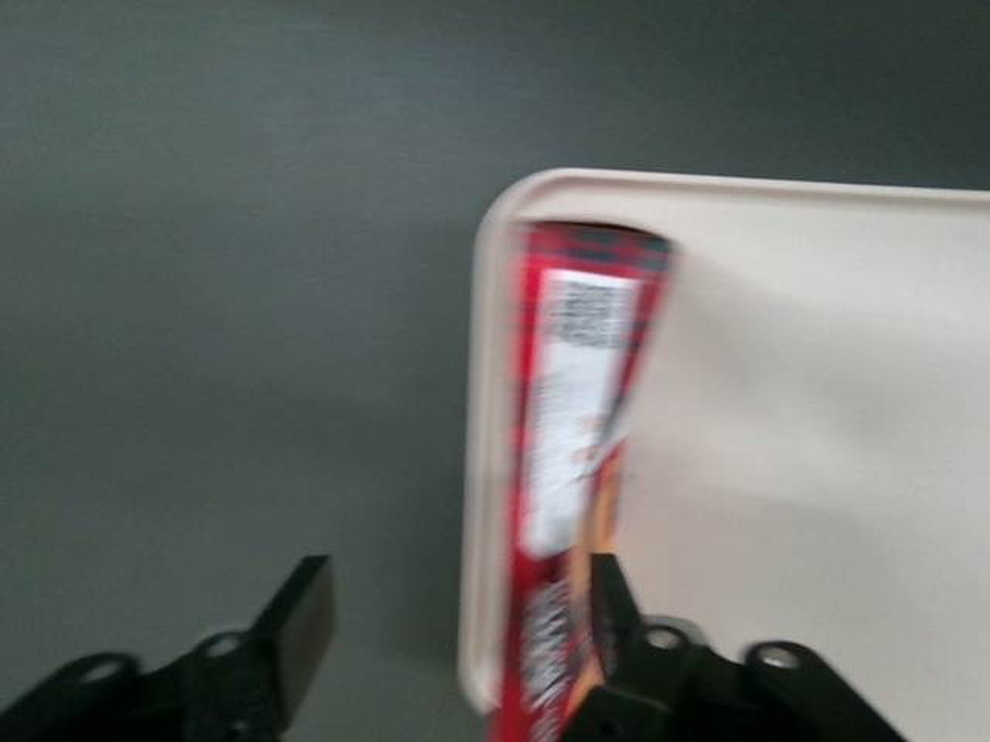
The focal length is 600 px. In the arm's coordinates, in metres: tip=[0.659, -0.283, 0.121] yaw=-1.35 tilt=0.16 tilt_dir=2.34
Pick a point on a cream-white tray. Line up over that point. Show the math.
Cream-white tray: pixel (805, 464)
Spot straight below the gripper: (503, 435)
Gap right in the image ≈ 0.130 m
Gap up in the image ≈ -0.010 m
Image right, in the arm's axes = (cos(yaw), sin(yaw)) = (cos(-1.35), sin(-1.35)) = (0.219, -0.976)
Image up, in the arm's axes = (-sin(yaw), cos(yaw)) = (0.976, 0.219)
Move = gap right × image right + gap up × image up = 0.130 × (0.219, -0.976) + (-0.010) × (0.976, 0.219) = (0.019, -0.129) m
Target = tip + move = (0.659, -0.283) + (0.019, -0.129) = (0.678, -0.412) m
Distance to move = √(0.019² + (-0.129)²) = 0.130 m
Lined up already (within 0.02 m)? 0.130 ≥ 0.02, so no
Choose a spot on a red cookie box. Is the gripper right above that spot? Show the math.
Red cookie box: pixel (565, 464)
Spot straight below the gripper: (503, 435)
Gap right in the image ≈ 0.030 m
Gap up in the image ≈ 0.032 m (measured parallel to the ground, though from here the point appears below the landing spot)
Image right, in the arm's axes = (cos(yaw), sin(yaw)) = (cos(-1.35), sin(-1.35)) = (0.219, -0.976)
Image up, in the arm's axes = (-sin(yaw), cos(yaw)) = (0.976, 0.219)
Move = gap right × image right + gap up × image up = 0.030 × (0.219, -0.976) + 0.032 × (0.976, 0.219) = (0.038, -0.022) m
Target = tip + move = (0.659, -0.283) + (0.038, -0.022) = (0.697, -0.305) m
Distance to move = √(0.038² + (-0.022)²) = 0.044 m
Lined up (within 0.02 m)? 0.044 ≥ 0.02, so no
